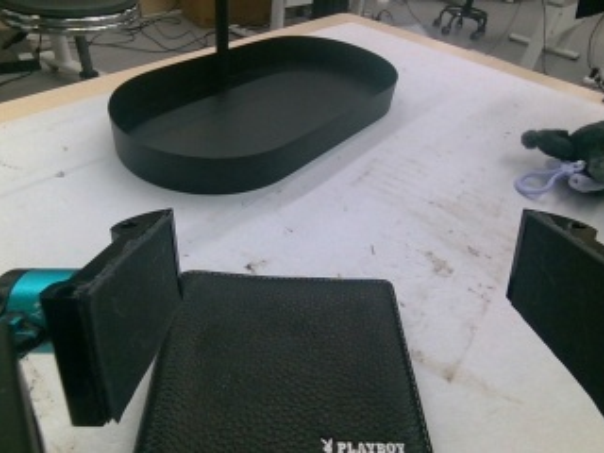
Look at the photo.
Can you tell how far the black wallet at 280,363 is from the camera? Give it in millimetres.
About 181 millimetres
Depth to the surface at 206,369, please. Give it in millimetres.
About 176 millimetres
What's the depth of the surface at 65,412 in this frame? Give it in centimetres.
About 16.7 centimetres
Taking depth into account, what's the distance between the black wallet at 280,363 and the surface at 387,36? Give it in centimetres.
About 57.0 centimetres
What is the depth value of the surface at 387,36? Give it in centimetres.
About 61.2 centimetres
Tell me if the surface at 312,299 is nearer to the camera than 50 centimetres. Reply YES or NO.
YES
